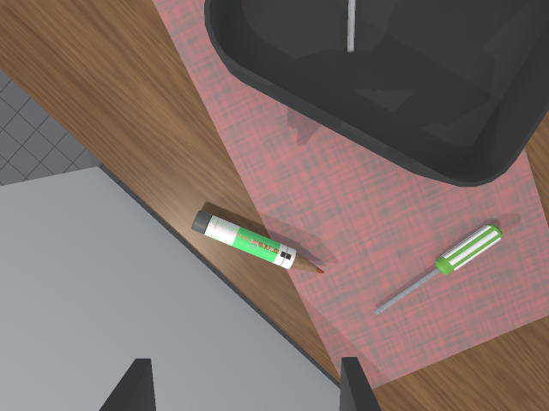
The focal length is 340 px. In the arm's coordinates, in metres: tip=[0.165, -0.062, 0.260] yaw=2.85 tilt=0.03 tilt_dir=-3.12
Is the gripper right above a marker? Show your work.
Marker: at (250, 242)
Where the gripper would land: (257, 226)
Offset right in the image ≈ -0.006 m
Offset up in the image ≈ -0.009 m
Image right, in the arm's axes = (cos(yaw), sin(yaw)) = (cos(2.85), sin(2.85)) = (-0.958, 0.287)
Image up, in the arm's axes = (-sin(yaw), cos(yaw)) = (-0.287, -0.958)
Move = offset right × image right + offset up × image up = -0.006 × (-0.958, 0.287) + (-0.009) × (-0.287, -0.958) = (0.008, 0.007) m
Goal = tip + move = (0.165, -0.062) + (0.008, 0.007) = (0.173, -0.055) m
Length of the move = √(0.008² + 0.007²) = 0.011 m
Lined up (within 0.02 m)? 0.011 < 0.02, so yes
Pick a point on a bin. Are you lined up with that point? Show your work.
Bin: at (401, 74)
Where the gripper would land: (257, 226)
Offset right in the image ≈ 0.120 m
Offset up in the image ≈ 0.129 m
Image right, in the arm's axes = (cos(yaw), sin(yaw)) = (cos(2.85), sin(2.85)) = (-0.958, 0.287)
Image up, in the arm's axes = (-sin(yaw), cos(yaw)) = (-0.287, -0.958)
Move = offset right × image right + offset up × image up = 0.120 × (-0.958, 0.287) + 0.129 × (-0.287, -0.958) = (-0.152, -0.089) m
Goal = tip + move = (0.165, -0.062) + (-0.152, -0.089) = (0.013, -0.151) m
Length of the move = √((-0.152)² + (-0.089)²) = 0.176 m
Lined up (within 0.02 m)? 0.176 ≥ 0.02, so no
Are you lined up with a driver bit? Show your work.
Driver bit: at (351, 26)
Where the gripper would land: (257, 226)
Offset right in the image ≈ 0.077 m
Offset up in the image ≈ 0.164 m
Image right, in the arm's axes = (cos(yaw), sin(yaw)) = (cos(2.85), sin(2.85)) = (-0.958, 0.287)
Image up, in the arm's axes = (-sin(yaw), cos(yaw)) = (-0.287, -0.958)
Move = offset right × image right + offset up × image up = 0.077 × (-0.958, 0.287) + 0.164 × (-0.287, -0.958) = (-0.121, -0.135) m
Goal = tip + move = (0.165, -0.062) + (-0.121, -0.135) = (0.044, -0.197) m
Length of the move = √((-0.121)² + (-0.135)²) = 0.181 m
Lined up (within 0.02 m)? 0.181 ≥ 0.02, so no
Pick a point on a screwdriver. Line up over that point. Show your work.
Screwdriver: at (455, 258)
Where the gripper would land: (257, 226)
Offset right in the image ≈ 0.175 m
Offset up in the image ≈ -0.028 m
Image right, in the arm's axes = (cos(yaw), sin(yaw)) = (cos(2.85), sin(2.85)) = (-0.958, 0.287)
Image up, in the arm's axes = (-sin(yaw), cos(yaw)) = (-0.287, -0.958)
Move = offset right × image right + offset up × image up = 0.175 × (-0.958, 0.287) + (-0.028) × (-0.287, -0.958) = (-0.160, 0.077) m
Goal = tip + move = (0.165, -0.062) + (-0.160, 0.077) = (0.005, 0.015) m
Length of the move = √((-0.160)² + 0.077²) = 0.178 m
Lined up already (within 0.02 m)? 0.178 ≥ 0.02, so no
